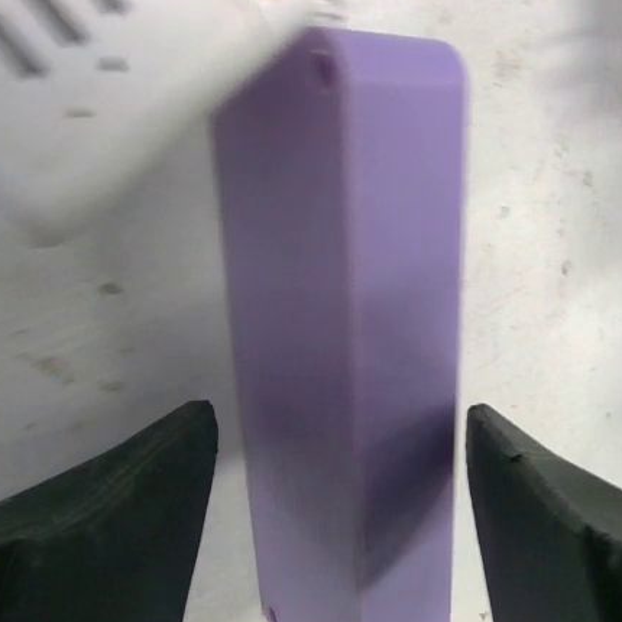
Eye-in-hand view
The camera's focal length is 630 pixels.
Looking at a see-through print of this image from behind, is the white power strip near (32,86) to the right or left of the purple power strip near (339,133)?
right

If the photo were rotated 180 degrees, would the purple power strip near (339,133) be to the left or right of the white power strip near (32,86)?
left

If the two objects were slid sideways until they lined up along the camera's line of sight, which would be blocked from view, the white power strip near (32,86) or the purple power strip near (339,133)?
the purple power strip

